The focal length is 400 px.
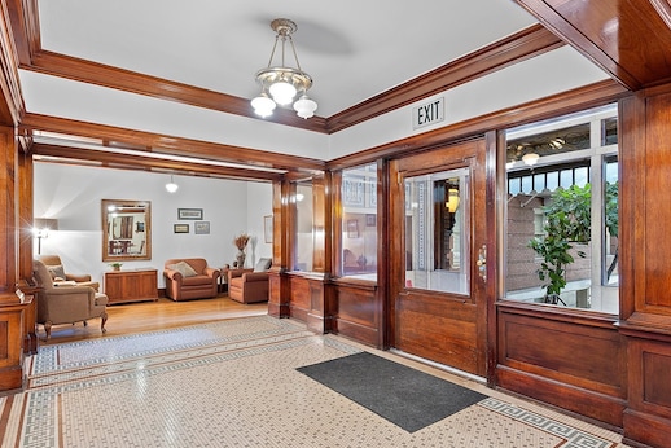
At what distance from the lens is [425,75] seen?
388 cm

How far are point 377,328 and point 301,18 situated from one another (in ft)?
10.8

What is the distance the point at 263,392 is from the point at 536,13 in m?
3.19

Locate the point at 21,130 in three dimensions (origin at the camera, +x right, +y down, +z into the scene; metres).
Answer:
(-2.78, -0.83, 3.69)

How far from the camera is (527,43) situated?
3.07m

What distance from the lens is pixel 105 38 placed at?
10.8 feet

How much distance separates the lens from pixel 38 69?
3611 millimetres

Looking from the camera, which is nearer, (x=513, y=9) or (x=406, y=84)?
(x=513, y=9)

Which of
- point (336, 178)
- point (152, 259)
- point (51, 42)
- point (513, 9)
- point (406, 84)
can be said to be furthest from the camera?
point (152, 259)

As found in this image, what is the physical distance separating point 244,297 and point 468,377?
17.5 feet

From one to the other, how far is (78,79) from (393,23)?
9.54 feet

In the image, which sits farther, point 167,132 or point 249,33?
point 167,132

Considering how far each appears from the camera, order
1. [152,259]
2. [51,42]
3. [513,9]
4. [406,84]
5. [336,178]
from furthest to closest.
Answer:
1. [152,259]
2. [336,178]
3. [406,84]
4. [51,42]
5. [513,9]

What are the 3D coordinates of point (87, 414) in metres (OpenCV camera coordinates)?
(-1.81, 1.40, 2.97)

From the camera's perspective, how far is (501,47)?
3215 millimetres

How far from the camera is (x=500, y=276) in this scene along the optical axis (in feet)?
11.0

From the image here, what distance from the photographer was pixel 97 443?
2.54 meters

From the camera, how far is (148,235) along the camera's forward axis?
8.97m

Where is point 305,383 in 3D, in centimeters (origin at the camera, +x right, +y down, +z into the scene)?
(-27, 143, 354)

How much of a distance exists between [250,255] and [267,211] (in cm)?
130

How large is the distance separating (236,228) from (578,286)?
330 inches

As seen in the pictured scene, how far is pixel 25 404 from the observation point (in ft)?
10.4

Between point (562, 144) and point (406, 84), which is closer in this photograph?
point (562, 144)
